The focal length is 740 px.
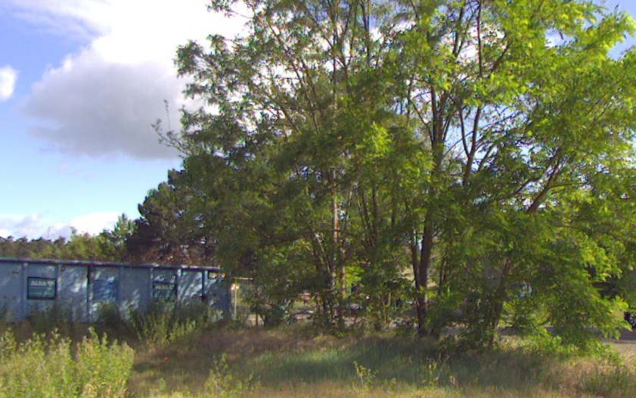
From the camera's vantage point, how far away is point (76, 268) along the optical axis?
17367 mm

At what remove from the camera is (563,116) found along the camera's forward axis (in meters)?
10.7

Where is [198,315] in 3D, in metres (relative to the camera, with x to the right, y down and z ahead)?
(-2.63, 2.46, 16.16)

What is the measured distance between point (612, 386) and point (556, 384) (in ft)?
2.40

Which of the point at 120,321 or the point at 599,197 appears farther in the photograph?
the point at 120,321

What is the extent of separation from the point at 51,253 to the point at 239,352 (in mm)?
7082

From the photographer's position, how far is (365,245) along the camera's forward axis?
13930 millimetres

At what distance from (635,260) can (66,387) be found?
8657 millimetres

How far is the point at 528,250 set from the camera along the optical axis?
10941 mm

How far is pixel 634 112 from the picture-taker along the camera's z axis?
11.4 m

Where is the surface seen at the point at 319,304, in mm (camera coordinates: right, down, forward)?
(31, 2111, 15401)

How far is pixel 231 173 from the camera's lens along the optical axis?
669 inches

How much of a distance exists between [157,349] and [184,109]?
7071mm

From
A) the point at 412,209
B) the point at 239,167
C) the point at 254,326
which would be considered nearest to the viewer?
the point at 412,209

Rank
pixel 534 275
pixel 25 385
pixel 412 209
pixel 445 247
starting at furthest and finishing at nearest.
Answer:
pixel 412 209, pixel 445 247, pixel 534 275, pixel 25 385

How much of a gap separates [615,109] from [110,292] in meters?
12.1

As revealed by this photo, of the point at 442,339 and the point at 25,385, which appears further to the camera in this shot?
the point at 442,339

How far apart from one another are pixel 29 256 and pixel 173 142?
189 inches

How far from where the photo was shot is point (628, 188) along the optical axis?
1132cm

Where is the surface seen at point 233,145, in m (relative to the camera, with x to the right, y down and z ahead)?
(-1.74, -1.02, 15.40)

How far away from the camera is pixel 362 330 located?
13532 mm

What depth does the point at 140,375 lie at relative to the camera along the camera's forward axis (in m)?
10.3

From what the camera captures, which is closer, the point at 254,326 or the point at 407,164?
the point at 407,164
